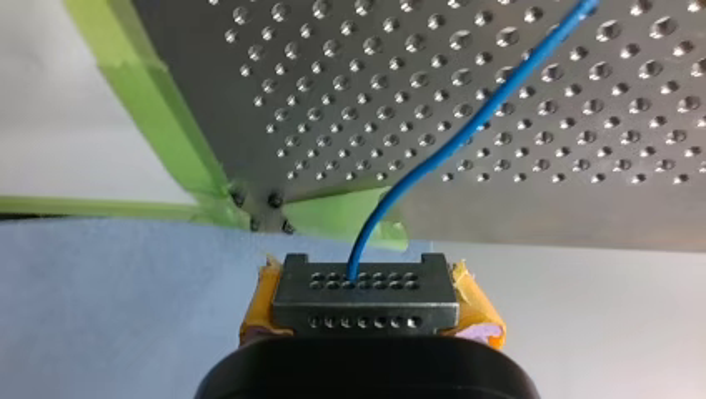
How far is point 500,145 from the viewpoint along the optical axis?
0.27 meters

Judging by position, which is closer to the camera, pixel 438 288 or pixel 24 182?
pixel 438 288

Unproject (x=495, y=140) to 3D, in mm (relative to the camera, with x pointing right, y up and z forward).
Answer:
(75, 39, 270)

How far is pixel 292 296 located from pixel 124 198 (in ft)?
1.12

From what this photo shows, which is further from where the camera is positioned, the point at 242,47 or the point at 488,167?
the point at 488,167

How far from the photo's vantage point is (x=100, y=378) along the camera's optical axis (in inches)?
22.69

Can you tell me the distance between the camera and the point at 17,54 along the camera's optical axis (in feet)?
0.95

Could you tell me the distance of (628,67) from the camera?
0.724 feet

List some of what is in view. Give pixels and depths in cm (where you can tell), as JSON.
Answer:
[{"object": "perforated table", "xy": [583, 192], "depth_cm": 28.6}, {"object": "blue cable", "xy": [465, 132]}]

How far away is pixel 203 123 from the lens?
0.30 meters

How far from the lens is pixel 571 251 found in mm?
354

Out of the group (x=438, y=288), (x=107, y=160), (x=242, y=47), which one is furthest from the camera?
(x=107, y=160)

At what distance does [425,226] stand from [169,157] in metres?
0.18

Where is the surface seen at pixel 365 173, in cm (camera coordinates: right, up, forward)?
(0.6, 2.5, 31.1)

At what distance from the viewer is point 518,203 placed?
1.003 feet

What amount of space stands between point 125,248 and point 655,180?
41.6cm

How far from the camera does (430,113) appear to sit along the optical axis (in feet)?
0.87
